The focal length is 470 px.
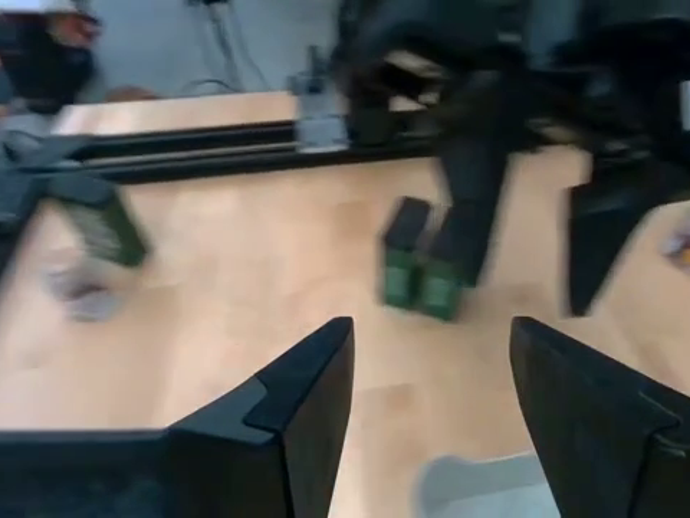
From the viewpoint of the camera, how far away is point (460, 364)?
364 millimetres

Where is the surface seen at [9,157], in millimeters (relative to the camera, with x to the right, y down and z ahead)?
(-369, -112, 547)

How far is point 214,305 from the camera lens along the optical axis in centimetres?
41.7

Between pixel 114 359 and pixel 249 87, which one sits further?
pixel 249 87

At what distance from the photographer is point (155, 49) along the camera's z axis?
258.2cm

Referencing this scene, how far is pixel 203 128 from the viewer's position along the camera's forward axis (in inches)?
22.50

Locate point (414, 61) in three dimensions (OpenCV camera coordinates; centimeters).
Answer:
(2.8, -7.7, 18.1)

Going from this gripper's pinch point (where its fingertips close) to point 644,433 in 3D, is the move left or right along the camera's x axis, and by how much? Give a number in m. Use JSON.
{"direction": "right", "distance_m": 0.018}

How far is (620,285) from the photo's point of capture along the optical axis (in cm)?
40.6

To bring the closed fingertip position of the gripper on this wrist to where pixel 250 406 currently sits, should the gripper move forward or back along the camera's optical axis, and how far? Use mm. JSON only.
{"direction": "back", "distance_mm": 42}

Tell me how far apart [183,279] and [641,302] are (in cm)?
41.5

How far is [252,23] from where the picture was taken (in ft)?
9.077

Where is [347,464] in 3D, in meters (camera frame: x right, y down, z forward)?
(0.002, 0.141, 0.319)

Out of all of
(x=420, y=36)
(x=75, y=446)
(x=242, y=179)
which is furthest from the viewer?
(x=242, y=179)

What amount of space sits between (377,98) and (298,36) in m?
2.403

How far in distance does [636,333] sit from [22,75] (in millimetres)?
2514

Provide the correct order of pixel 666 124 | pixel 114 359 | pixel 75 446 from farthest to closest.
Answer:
pixel 114 359 > pixel 666 124 > pixel 75 446

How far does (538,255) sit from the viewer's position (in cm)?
43.8

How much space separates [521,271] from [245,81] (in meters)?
2.192

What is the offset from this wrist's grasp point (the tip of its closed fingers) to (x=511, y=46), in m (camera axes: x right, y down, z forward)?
(0.041, -0.099, 0.060)

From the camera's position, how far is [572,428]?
0.074 m

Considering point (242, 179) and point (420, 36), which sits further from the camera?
point (242, 179)

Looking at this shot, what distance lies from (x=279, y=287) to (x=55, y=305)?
19.3 cm

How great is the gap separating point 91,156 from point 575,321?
1.779 feet

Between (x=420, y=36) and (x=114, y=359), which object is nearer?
(x=420, y=36)

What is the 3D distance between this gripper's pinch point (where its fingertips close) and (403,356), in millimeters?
272

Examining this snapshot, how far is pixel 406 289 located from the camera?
1.248ft
